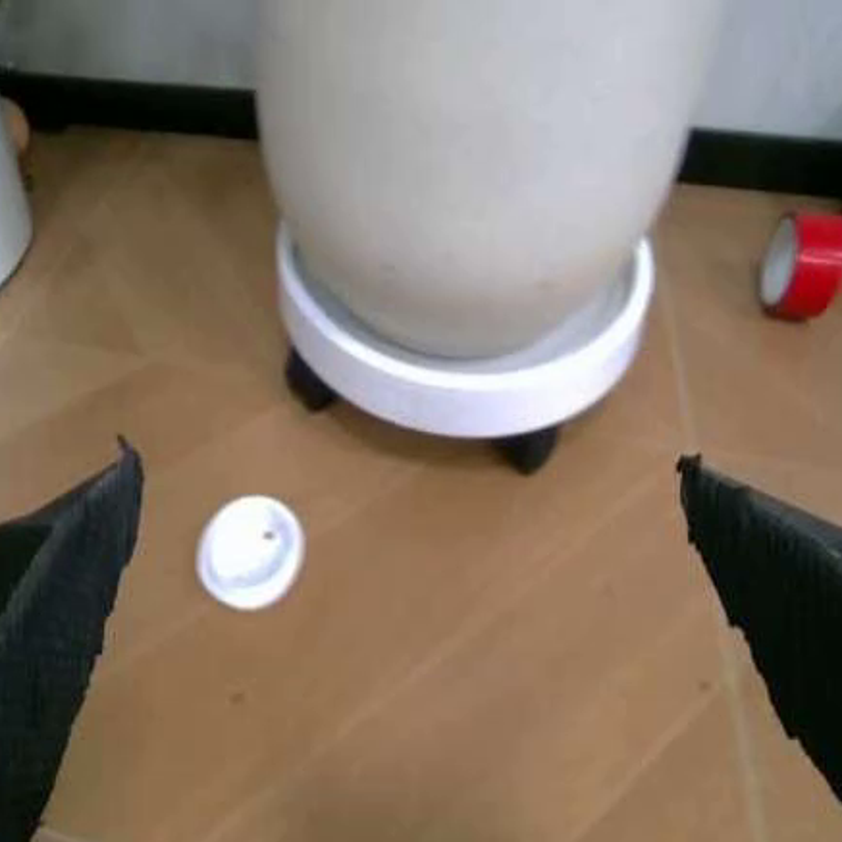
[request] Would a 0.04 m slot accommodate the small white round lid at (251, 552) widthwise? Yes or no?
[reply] No
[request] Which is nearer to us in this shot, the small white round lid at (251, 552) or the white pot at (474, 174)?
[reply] The white pot
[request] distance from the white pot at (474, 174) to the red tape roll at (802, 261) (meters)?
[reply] 0.500 m
